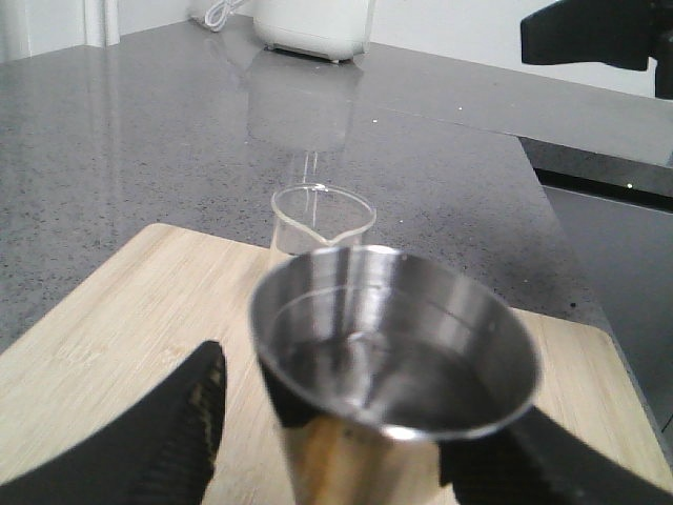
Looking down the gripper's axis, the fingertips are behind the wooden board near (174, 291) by five inches.
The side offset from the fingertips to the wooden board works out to three inches left.
